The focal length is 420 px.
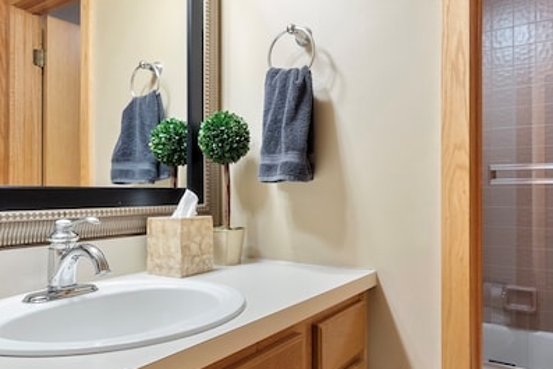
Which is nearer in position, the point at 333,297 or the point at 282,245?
the point at 333,297

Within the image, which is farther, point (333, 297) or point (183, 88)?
point (183, 88)

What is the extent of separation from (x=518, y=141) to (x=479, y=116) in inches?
56.1

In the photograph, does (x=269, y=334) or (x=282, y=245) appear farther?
(x=282, y=245)

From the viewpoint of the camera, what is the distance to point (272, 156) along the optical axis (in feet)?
3.90

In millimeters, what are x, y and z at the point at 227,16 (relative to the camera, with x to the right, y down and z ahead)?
(-162, -561, 1415)

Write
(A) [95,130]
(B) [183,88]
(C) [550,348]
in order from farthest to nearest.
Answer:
1. (C) [550,348]
2. (B) [183,88]
3. (A) [95,130]

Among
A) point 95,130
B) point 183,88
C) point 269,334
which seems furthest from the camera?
point 183,88

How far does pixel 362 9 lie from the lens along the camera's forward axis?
1.14m

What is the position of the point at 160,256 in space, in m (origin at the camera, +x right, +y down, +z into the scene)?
(-0.29, 0.18, 1.06)

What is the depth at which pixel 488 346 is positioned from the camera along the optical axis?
2.07 meters

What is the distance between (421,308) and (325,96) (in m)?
0.63

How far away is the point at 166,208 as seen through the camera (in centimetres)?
124

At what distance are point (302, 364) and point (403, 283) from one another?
0.37 meters

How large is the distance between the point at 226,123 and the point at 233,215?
1.05 ft

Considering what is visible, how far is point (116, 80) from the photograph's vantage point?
44.0 inches

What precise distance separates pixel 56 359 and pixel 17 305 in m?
0.32

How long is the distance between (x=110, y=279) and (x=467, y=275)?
0.85 meters

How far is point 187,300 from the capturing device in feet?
3.08

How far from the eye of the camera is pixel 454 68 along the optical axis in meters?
1.00

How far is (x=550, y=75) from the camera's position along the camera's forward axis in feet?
6.98

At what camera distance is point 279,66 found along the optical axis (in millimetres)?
1286

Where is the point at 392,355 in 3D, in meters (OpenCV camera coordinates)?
(0.30, 0.45, 1.07)
